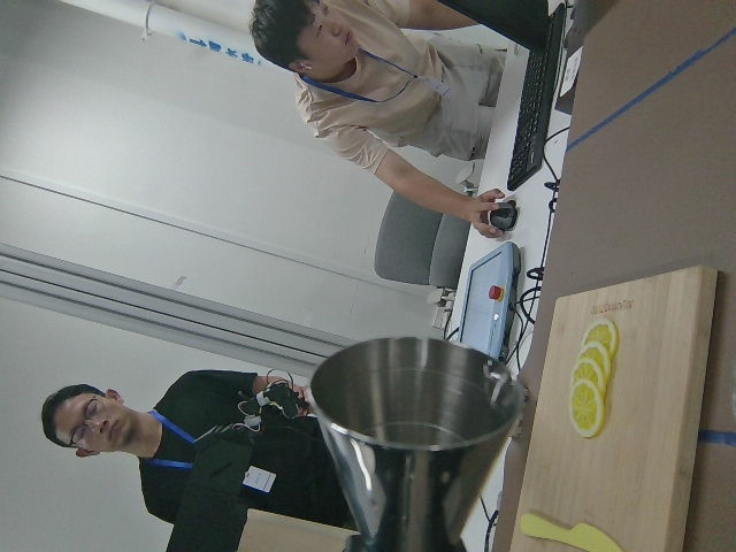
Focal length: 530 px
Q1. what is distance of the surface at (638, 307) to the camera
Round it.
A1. Looks like 0.53 meters.

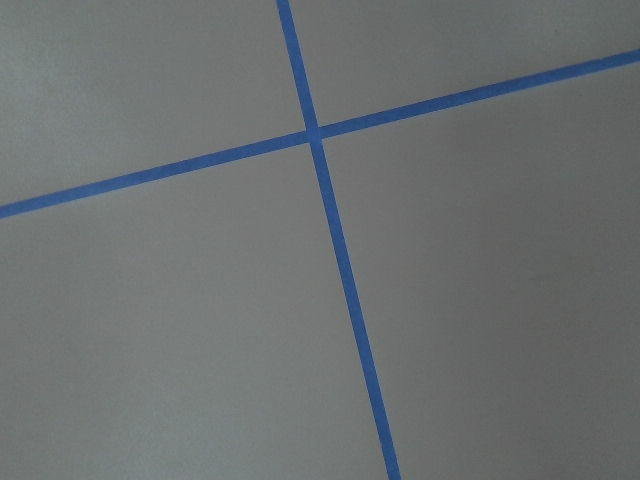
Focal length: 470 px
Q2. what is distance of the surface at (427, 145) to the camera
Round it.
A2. Looks like 0.37 meters.

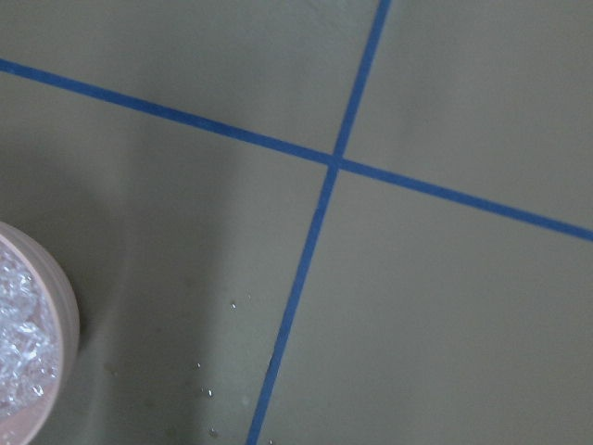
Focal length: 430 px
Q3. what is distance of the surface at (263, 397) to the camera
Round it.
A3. Looks like 0.40 meters.

